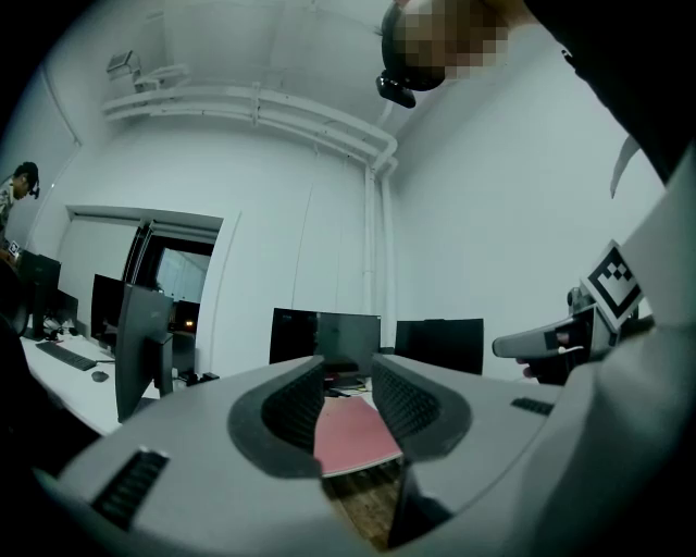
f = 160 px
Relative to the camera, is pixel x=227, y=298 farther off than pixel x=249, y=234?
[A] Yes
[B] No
B
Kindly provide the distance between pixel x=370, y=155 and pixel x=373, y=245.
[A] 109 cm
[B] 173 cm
A
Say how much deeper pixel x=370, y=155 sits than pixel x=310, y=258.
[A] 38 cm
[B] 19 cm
A
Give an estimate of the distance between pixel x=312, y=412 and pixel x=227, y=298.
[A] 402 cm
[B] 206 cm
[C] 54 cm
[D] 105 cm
D
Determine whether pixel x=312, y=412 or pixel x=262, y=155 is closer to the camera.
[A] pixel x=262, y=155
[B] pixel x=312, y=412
B
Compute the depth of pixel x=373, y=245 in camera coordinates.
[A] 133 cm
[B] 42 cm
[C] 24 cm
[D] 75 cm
A
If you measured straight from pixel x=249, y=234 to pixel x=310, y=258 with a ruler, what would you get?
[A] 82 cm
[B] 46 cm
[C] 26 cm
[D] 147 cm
B
